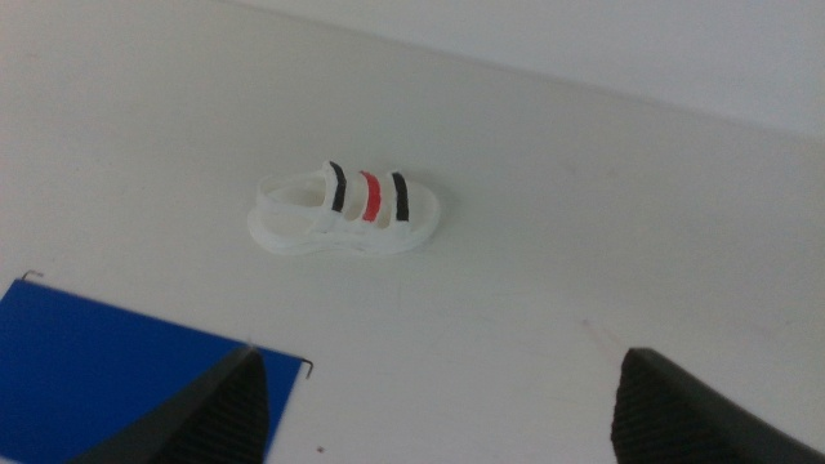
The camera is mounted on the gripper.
how far sideways is the shoe located at (x=344, y=212) from the tool tip
0.053 m to the left
